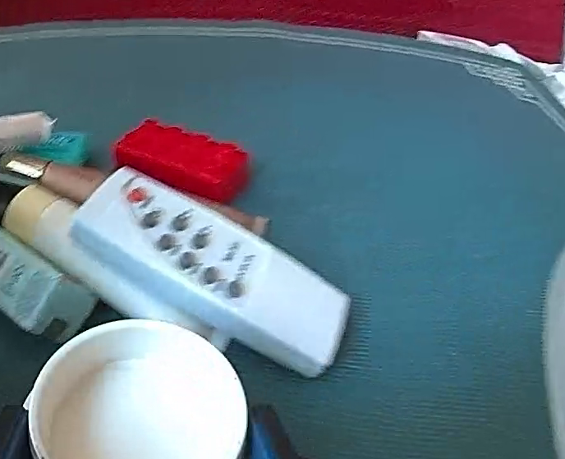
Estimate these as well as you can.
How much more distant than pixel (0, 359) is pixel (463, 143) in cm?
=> Pixel (463, 143) is farther from the camera than pixel (0, 359) by 18.4 cm.
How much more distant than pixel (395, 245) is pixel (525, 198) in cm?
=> Pixel (525, 198) is farther from the camera than pixel (395, 245) by 5.8 cm.
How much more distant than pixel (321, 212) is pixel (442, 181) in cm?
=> Pixel (442, 181) is farther from the camera than pixel (321, 212) by 4.1 cm.
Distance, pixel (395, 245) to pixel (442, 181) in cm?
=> As the crow flies, pixel (395, 245) to pixel (442, 181) is 7.8 cm.
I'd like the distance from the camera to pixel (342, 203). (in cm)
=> From where the picture was taken, pixel (342, 203) is about 26.4 cm away.
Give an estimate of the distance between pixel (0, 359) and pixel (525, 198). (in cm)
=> The distance separating pixel (0, 359) and pixel (525, 198) is roughly 30.4 cm.
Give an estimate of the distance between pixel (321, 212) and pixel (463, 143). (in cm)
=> The real-world distance between pixel (321, 212) and pixel (463, 143) is approximately 15.3 cm.
